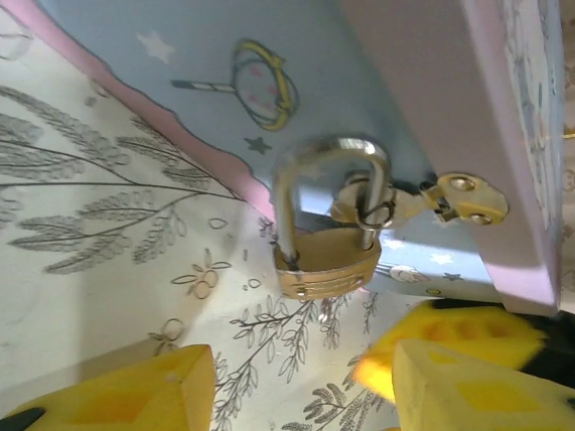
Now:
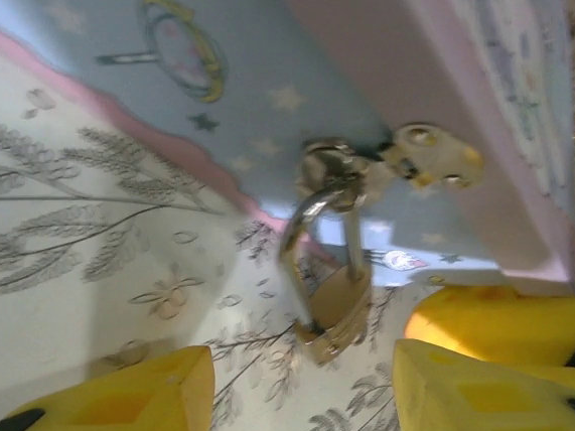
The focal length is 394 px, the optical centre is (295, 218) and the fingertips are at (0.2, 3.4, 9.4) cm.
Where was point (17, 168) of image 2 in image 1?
[80, 154]
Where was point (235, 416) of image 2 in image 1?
[253, 388]
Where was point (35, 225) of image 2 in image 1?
[95, 208]
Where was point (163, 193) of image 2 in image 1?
[201, 181]
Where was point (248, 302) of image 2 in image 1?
[267, 285]
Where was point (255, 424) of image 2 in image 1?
[269, 395]
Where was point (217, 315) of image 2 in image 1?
[241, 296]
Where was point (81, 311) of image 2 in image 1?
[130, 291]
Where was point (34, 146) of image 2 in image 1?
[95, 133]
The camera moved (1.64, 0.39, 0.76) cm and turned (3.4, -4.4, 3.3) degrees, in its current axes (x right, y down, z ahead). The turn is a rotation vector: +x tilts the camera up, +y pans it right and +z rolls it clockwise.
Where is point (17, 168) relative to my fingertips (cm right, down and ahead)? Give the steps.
Match in image 1: (80, 154)
Lens distortion: small
Without the rotation = (80, 154) rotated by (-3.4, 4.4, -3.3) degrees = (117, 191)
Disparity in x = 117 - 17 = 100 px
Pixels from centre = 117 - 295 = -178 px
Depth = (focal length * move right - pixels from centre * move ahead) / disparity = (394 * 1.64 - (-178) * 0.76) / 100 = (646.16 - (-135.28)) / 100 = 781.44 / 100 = 7.8 cm
Right of the camera = (x - centre x) * depth / focal length = (17 - 295) * 7.8 / 394 = -5.5 cm
Down from the camera = (y - centre y) * depth / focal length = (168 - 218) * 7.8 / 394 = -1.0 cm
From the fingertips = (right, down, depth) - fingertips = (-5.5, -1.0, 7.8) - (0.2, 3.4, 9.4) = (-5.7, -4.4, -1.6) cm
Between the fingers? no
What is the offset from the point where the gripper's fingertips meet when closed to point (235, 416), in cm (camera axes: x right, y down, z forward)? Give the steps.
Match in image 1: (253, 388)
Lens distortion: small
Without the rotation = (253, 388) rotated by (-3.4, 4.4, -3.3) degrees = (293, 417)
Disparity in x = 293 - 235 = 58 px
Pixels from centre = 293 - 295 = -2 px
Depth = (focal length * move right - pixels from centre * move ahead) / disparity = (394 * 1.64 - (-2) * 0.76) / 58 = (646.16 - (-1.52)) / 58 = 647.68 / 58 = 11.2 cm
Right of the camera = (x - centre x) * depth / focal length = (235 - 295) * 11.2 / 394 = -1.7 cm
Down from the camera = (y - centre y) * depth / focal length = (416 - 218) * 11.2 / 394 = 5.6 cm
From the fingertips = (right, down, depth) - fingertips = (-1.7, 5.6, 11.2) - (0.2, 3.4, 9.4) = (-1.9, 2.2, 1.8) cm
Between the fingers? no
